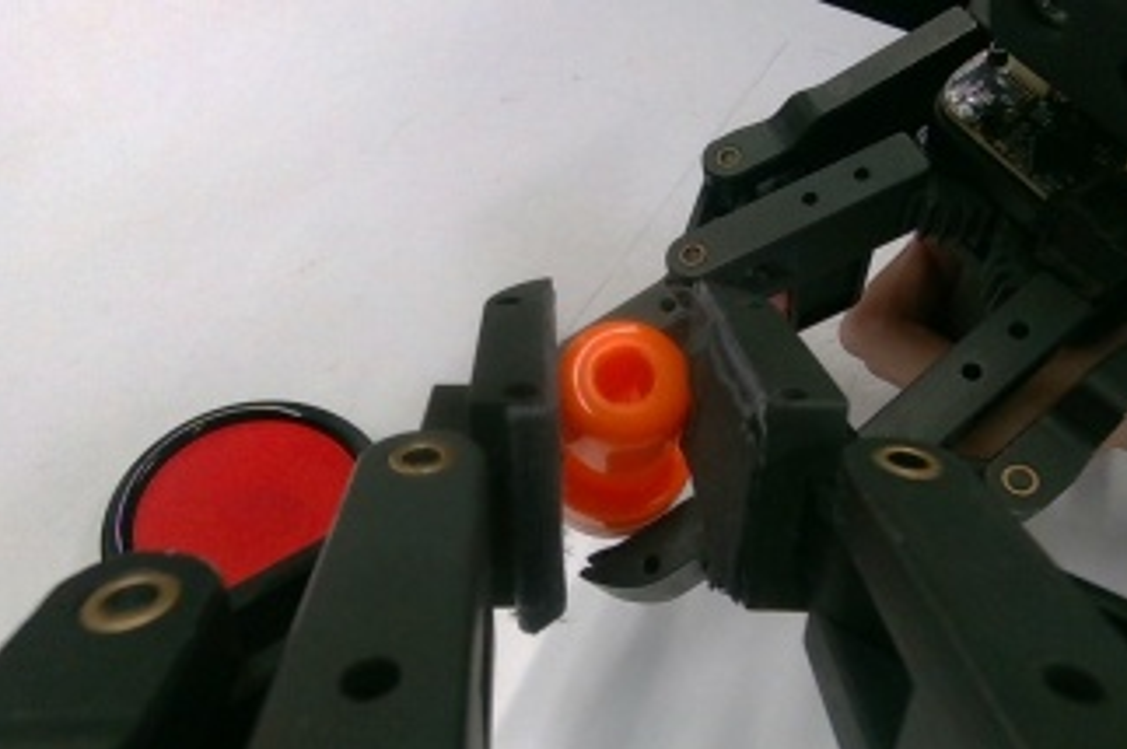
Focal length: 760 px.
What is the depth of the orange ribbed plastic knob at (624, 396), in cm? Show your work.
True size ~ 2.9 cm
Edge pixels: (624, 323), (624, 530)
Size in the image = 530 - 323 = 207 px
Distance = focal length * true size / size in the image = 760 * 2.9 / 207 = 10.6 cm
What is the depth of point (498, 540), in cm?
8.4
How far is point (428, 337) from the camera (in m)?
0.243
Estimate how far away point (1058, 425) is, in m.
0.113
